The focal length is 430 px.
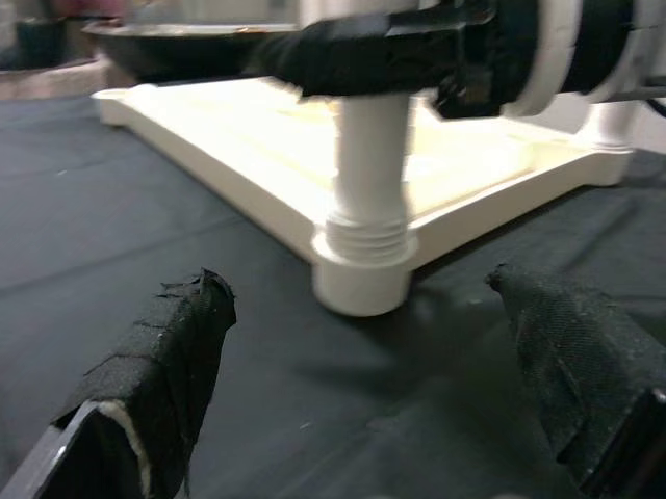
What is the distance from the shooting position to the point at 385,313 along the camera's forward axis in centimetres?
23.7

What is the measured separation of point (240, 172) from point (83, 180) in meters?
0.171

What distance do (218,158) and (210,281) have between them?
0.274 metres

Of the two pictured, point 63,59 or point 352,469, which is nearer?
point 352,469

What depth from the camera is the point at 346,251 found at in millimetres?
222

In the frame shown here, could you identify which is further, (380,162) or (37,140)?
(37,140)

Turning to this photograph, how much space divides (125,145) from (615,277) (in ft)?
1.575

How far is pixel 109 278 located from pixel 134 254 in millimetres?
28

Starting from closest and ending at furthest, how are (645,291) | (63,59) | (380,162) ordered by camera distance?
(380,162) < (645,291) < (63,59)

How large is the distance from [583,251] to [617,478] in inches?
10.86

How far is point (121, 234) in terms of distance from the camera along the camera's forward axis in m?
0.306

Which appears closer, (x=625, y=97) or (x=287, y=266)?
(x=625, y=97)

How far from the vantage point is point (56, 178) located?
0.388 meters

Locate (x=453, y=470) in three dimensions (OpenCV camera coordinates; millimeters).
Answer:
(45, 85, 161)

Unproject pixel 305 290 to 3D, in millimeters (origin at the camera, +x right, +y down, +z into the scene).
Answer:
(-18, 25, 252)

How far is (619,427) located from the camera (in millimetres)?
62

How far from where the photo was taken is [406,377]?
0.200m

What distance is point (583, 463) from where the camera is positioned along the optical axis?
0.068 meters

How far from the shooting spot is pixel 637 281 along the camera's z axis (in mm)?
273

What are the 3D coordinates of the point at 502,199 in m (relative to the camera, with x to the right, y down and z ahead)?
(0.119, -0.035, 0.301)

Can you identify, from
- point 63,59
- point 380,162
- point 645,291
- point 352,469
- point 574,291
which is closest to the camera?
point 574,291

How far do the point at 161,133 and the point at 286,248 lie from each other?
235 mm

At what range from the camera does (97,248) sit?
290mm
